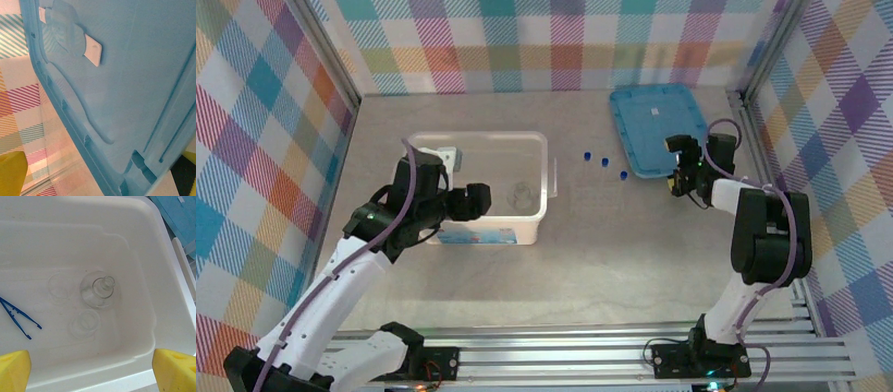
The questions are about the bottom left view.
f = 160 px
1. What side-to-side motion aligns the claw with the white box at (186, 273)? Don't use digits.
right: thirteen centimetres
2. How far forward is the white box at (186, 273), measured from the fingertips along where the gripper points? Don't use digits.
fourteen centimetres
